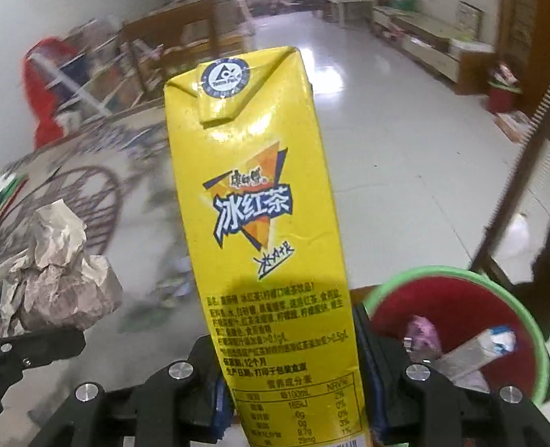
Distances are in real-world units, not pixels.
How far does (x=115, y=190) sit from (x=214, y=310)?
491 millimetres

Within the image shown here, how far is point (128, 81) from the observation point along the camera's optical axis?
1.402m

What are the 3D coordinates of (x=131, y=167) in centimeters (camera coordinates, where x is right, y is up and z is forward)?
(-25.6, 10.0, 52.4)

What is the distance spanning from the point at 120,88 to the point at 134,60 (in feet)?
0.798

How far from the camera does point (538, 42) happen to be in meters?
1.279

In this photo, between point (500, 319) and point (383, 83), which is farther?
point (383, 83)

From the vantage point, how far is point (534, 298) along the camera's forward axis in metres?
0.419

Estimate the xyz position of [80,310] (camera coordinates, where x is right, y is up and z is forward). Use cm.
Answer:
(-10.2, -4.4, 14.0)

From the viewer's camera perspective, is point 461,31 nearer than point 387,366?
No

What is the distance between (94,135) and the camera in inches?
26.97

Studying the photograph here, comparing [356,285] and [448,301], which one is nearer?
[448,301]

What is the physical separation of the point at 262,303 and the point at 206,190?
0.094ft

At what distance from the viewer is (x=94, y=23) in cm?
128.6

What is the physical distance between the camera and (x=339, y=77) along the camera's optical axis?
7.977ft

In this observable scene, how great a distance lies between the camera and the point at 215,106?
7.2 centimetres

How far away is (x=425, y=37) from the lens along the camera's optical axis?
219.2 cm

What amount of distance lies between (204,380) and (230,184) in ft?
0.167

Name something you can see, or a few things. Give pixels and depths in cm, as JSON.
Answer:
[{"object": "upright yellow iced-tea carton", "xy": [267, 227], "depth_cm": 7.1}]
